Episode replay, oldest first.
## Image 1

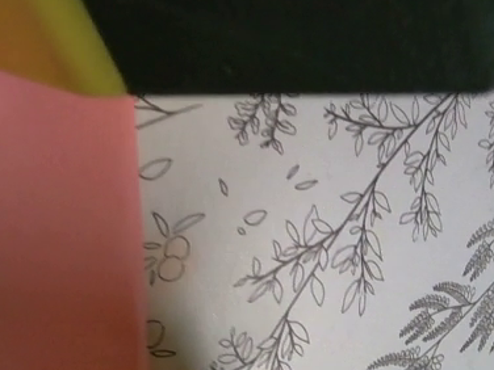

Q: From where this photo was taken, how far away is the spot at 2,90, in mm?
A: 78
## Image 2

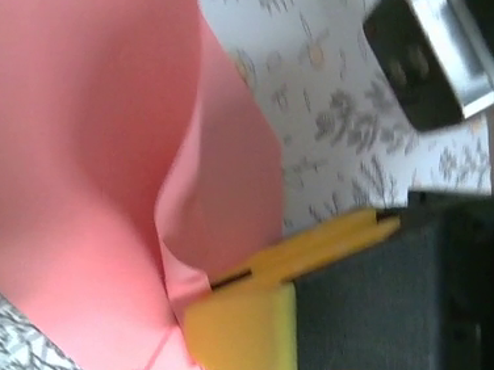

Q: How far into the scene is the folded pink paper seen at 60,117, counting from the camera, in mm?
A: 123
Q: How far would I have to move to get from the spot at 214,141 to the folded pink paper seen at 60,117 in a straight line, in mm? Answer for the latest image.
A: 52
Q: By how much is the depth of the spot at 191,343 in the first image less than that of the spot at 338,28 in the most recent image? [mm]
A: 113
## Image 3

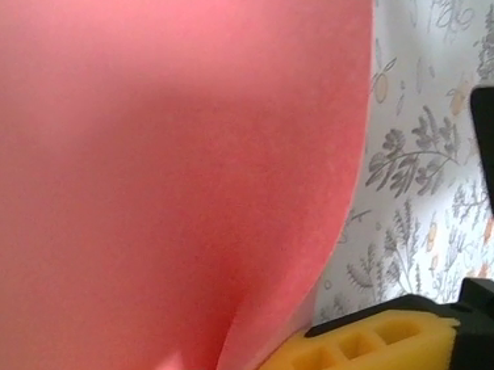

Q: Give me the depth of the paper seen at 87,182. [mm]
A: 80
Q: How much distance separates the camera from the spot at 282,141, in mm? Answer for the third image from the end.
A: 106
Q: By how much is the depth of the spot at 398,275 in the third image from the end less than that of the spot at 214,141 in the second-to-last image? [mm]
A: 33
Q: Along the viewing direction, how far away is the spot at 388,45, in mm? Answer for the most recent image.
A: 168
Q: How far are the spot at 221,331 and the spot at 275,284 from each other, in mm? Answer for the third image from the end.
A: 15
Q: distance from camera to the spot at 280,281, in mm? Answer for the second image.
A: 121
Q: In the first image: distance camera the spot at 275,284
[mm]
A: 108
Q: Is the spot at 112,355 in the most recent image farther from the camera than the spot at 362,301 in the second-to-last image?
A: No.
